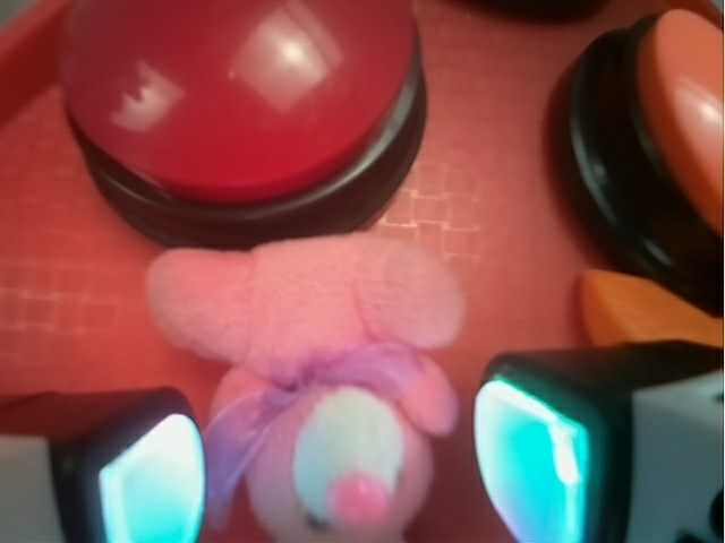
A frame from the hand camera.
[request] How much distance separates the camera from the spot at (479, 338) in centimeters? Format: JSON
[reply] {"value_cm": 9.1}
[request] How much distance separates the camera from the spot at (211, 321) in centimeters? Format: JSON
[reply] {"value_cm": 6.5}
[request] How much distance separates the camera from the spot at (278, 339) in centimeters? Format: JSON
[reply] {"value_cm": 6.4}
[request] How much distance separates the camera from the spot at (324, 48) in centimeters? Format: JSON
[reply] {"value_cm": 6.6}
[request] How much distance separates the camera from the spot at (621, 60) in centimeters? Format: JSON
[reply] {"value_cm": 8.2}
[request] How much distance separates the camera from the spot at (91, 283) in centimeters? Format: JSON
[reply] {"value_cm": 8.9}
